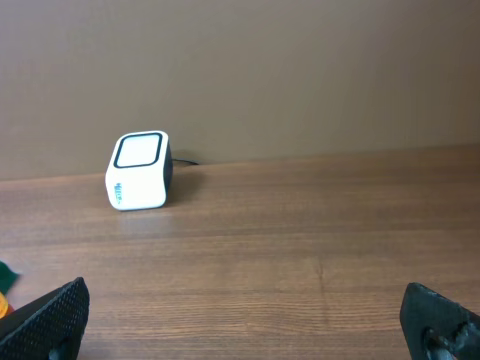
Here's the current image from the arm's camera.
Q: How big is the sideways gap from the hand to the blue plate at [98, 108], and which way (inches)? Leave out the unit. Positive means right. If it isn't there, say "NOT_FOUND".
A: NOT_FOUND
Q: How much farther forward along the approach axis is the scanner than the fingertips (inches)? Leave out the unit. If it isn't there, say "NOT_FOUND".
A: 14.8
